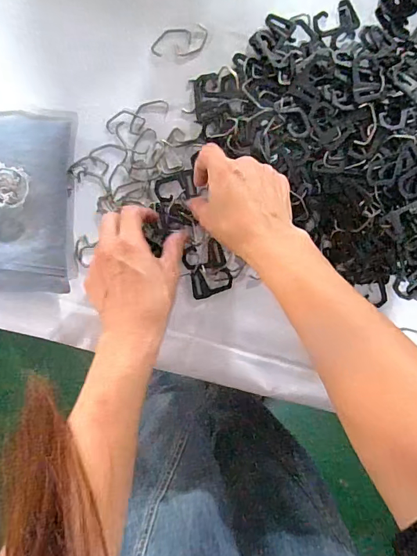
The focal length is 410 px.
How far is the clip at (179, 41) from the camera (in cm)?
40.5
